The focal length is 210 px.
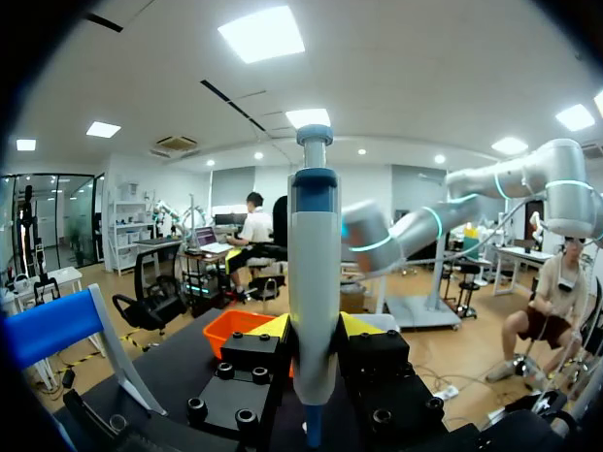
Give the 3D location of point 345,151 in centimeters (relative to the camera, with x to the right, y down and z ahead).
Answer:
(94.6, -165.3, 428.8)

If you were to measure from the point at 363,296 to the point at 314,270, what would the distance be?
2251 millimetres

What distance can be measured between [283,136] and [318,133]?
157.14 inches

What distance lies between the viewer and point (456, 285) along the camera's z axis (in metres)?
2.757

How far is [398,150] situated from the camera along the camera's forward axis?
3.805m

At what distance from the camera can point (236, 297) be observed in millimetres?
2512

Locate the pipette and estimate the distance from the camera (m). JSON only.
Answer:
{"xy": [313, 276], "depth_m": 0.097}

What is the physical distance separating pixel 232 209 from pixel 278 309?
4257 mm

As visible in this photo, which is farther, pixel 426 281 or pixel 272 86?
pixel 426 281

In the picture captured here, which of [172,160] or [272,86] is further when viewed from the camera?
[172,160]

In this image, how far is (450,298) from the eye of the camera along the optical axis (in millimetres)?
2270

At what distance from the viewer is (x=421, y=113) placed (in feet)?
7.370

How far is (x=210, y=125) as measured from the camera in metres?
2.899

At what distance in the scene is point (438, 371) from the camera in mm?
1035

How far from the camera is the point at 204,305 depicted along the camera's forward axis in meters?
2.138

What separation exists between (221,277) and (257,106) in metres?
2.418

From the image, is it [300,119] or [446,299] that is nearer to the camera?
[446,299]

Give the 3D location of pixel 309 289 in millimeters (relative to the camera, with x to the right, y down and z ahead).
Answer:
(4, 31, 98)
